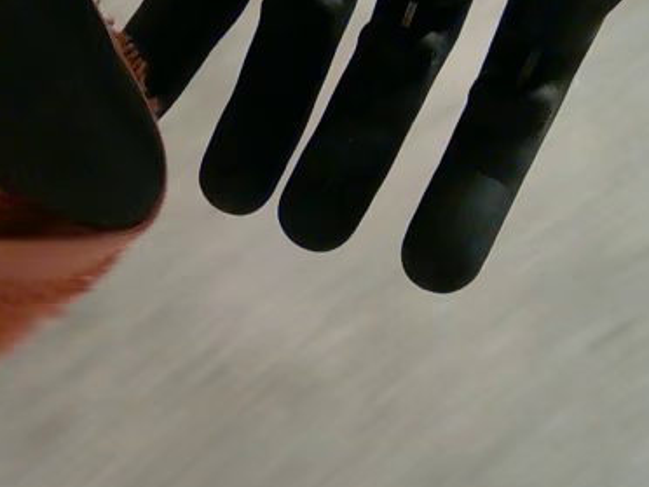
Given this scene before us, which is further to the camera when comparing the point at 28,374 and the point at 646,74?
the point at 646,74

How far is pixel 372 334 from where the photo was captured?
0.609 m

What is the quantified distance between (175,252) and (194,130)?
11.6 centimetres

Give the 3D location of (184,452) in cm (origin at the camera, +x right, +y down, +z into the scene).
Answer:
(-11.0, 16.4, 52.3)

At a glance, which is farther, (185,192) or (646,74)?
(646,74)

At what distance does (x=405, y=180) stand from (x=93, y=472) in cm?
38.2

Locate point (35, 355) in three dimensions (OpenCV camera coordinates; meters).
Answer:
(-0.223, 0.086, 0.506)

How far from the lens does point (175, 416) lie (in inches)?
20.85

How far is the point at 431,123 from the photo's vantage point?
0.699m

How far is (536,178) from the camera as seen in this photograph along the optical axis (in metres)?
0.721

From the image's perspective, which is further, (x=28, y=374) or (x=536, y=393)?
(x=536, y=393)

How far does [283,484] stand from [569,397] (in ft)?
0.931

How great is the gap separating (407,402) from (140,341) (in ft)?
0.768

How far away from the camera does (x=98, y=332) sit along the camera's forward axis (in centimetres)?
52.8

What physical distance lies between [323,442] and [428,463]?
0.094 metres

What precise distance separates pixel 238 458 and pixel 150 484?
0.235ft

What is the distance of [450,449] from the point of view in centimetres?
60.1

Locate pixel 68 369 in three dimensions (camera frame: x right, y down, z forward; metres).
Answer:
(-0.199, 0.098, 0.512)

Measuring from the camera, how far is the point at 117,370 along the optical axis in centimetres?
52.4

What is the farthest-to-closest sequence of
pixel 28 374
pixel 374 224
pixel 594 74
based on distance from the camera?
pixel 594 74, pixel 374 224, pixel 28 374

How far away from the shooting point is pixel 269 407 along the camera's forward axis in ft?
1.829

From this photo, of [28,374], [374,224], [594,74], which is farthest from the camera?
[594,74]

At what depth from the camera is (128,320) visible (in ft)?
1.768
